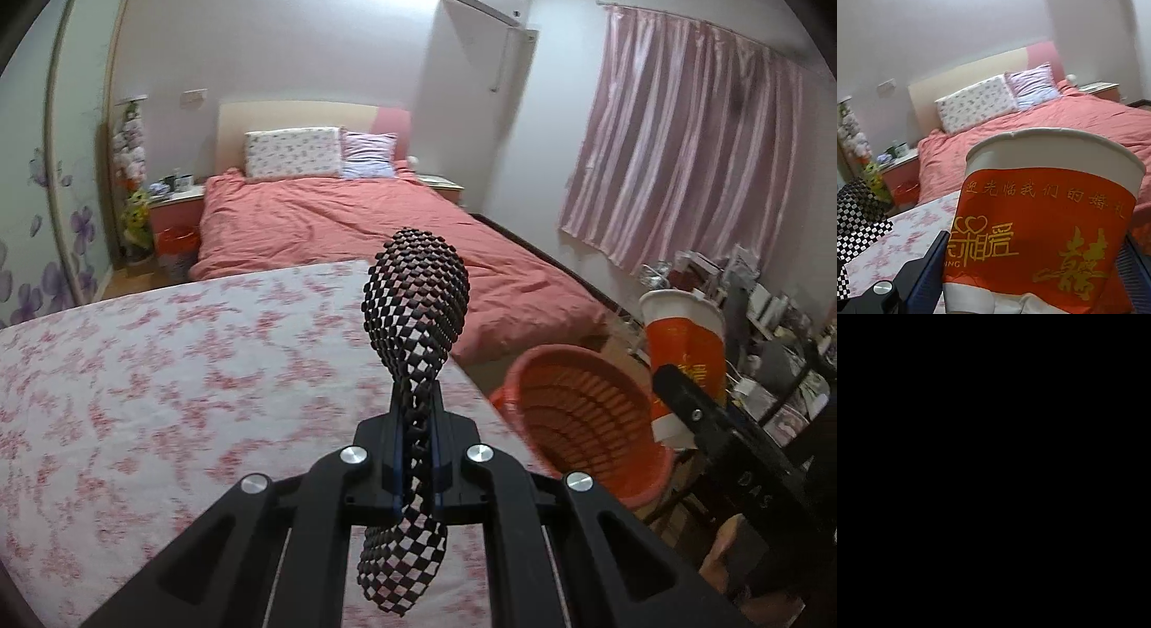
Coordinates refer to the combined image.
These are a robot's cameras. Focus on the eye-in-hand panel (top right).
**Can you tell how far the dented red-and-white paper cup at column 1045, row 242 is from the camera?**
8.9 centimeters.

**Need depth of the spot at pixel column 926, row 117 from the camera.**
235.7 centimeters.

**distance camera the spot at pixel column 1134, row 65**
272.0 centimeters.

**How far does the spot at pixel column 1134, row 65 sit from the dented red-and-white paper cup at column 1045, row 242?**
330.1 centimeters.

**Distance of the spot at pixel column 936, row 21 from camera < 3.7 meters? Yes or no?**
Yes.

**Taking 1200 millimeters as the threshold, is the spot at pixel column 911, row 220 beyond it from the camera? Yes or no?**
No.

